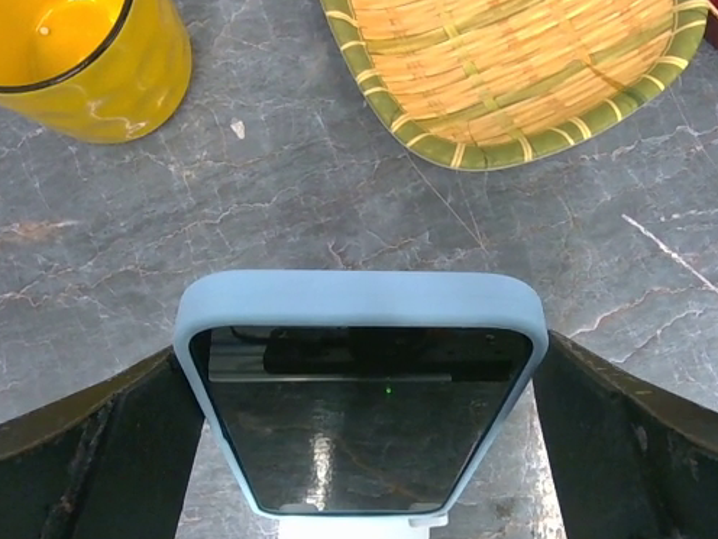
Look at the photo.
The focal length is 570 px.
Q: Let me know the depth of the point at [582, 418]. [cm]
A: About 10.8 cm.
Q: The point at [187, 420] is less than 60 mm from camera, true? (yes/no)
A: No.
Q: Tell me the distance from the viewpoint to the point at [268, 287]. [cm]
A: About 10.6 cm.
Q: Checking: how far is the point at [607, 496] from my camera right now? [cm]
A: About 9.7 cm.
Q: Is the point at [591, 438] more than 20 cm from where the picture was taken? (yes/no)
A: No.
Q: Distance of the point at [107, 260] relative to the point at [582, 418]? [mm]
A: About 246 mm.
